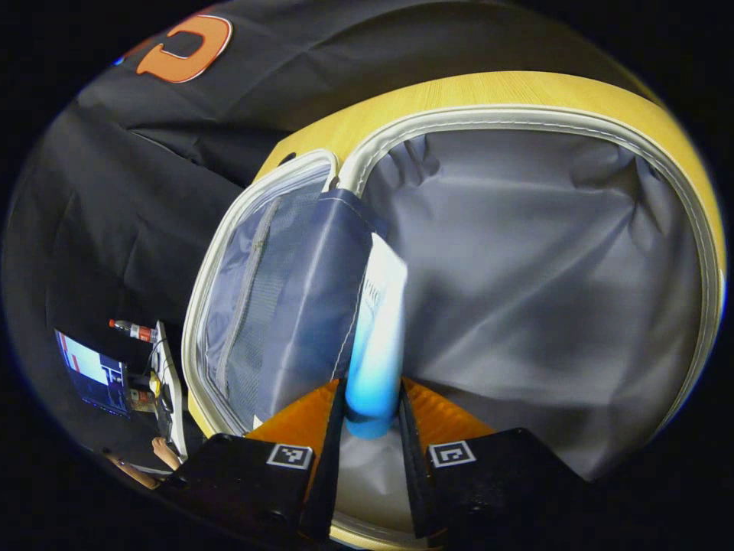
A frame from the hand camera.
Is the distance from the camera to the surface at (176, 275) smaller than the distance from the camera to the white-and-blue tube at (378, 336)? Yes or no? No.
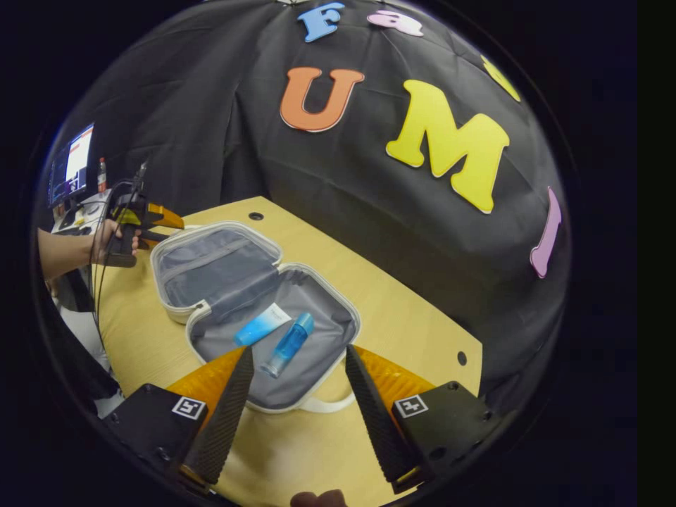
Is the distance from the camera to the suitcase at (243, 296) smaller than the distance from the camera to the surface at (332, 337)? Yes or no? Yes.
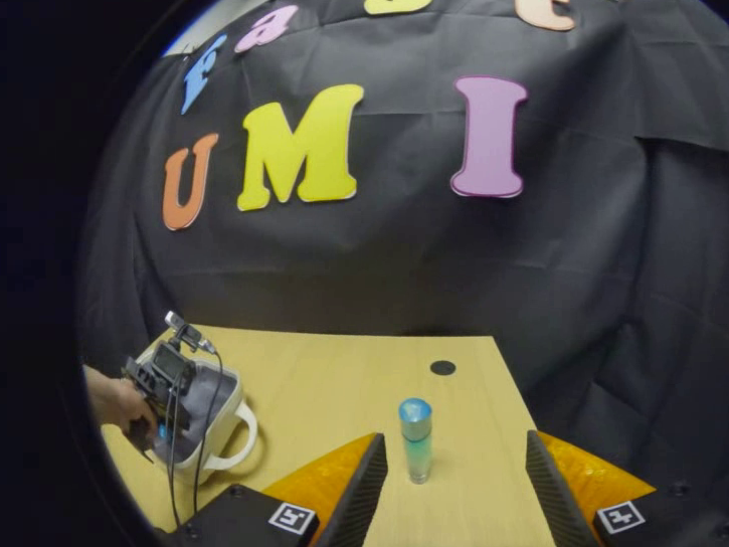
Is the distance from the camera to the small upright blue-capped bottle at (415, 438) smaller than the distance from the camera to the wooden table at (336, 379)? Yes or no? Yes.
